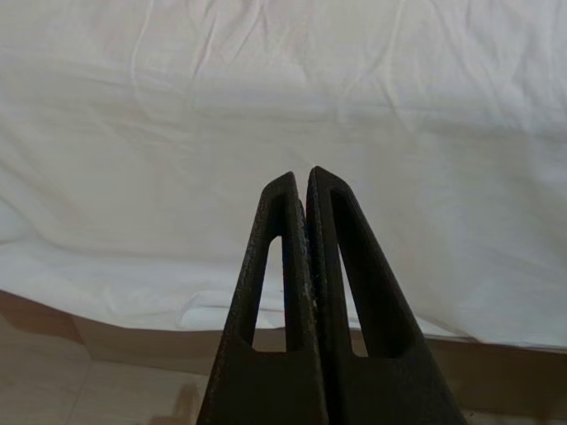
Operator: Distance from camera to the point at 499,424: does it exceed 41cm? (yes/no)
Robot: yes
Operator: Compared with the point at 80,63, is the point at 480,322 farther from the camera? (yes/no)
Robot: yes
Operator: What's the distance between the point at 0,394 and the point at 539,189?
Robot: roughly 76.1cm
